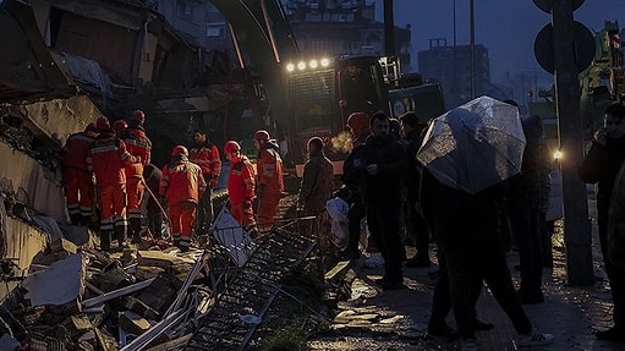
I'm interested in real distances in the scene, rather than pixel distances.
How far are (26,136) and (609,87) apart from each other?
14.1m

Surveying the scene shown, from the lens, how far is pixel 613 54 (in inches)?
783

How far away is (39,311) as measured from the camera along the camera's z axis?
7.56 m

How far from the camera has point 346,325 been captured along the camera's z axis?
7245 millimetres

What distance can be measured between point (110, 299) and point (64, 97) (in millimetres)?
3258

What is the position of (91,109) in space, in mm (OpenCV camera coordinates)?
(-3838, -1145, 14617)

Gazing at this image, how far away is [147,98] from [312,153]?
15614 millimetres

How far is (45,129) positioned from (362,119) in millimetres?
4639

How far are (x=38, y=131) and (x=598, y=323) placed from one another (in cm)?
834

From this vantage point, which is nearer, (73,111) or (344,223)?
(344,223)

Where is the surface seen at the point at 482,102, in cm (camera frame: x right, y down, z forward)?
(129, -55, 633)

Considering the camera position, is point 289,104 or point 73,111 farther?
point 289,104

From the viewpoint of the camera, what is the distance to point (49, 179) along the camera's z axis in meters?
12.0

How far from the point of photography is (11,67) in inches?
359

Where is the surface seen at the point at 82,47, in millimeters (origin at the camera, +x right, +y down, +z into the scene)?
(-7511, -4196, 27530)

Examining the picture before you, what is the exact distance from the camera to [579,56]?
27.8 ft

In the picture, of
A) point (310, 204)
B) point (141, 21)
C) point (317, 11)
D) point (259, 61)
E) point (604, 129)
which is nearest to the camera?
point (604, 129)

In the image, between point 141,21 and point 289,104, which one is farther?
point 141,21

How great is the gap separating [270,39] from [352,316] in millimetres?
9344

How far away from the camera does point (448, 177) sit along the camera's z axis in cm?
578

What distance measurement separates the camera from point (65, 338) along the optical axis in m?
6.96

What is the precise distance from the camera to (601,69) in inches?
811

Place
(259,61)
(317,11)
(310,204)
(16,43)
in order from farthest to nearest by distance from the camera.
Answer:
(317,11) > (259,61) > (310,204) > (16,43)
